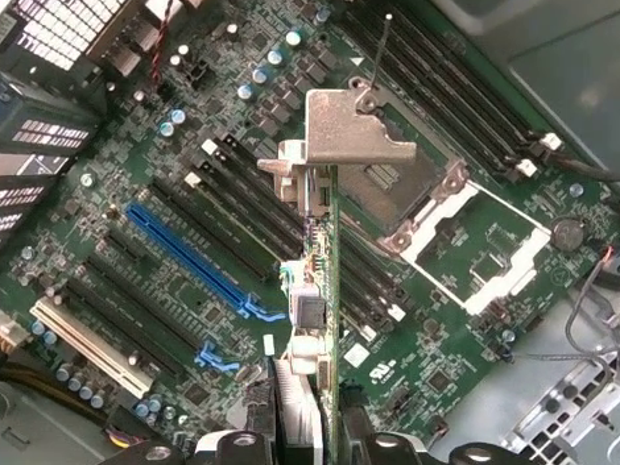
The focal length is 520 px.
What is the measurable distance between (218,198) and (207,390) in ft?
0.409

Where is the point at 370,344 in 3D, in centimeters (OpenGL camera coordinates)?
(3.8, -7.2, -33.4)

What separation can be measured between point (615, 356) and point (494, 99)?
0.193 m

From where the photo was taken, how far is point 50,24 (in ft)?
0.702

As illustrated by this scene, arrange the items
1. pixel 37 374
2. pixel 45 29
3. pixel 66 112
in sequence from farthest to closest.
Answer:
1. pixel 37 374
2. pixel 66 112
3. pixel 45 29

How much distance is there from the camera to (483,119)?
321 millimetres

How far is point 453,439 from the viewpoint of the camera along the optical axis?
0.368m

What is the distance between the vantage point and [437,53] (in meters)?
0.316

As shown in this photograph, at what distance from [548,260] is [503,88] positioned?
112 millimetres

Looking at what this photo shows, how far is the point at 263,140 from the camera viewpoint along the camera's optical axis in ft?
1.021

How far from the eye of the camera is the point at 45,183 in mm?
288

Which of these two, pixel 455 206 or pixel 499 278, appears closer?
pixel 499 278

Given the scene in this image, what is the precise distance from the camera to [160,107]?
30.3cm

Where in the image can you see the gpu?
[318,327]

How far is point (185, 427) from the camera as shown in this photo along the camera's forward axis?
0.327 m

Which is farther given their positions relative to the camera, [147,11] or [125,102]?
[125,102]

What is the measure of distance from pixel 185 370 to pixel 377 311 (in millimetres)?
127

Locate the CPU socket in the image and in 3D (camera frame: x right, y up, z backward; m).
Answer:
(441, 214), at (0.078, 0.011, -0.317)

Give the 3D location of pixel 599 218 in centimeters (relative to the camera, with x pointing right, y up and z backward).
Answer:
(18.3, 0.9, -34.1)
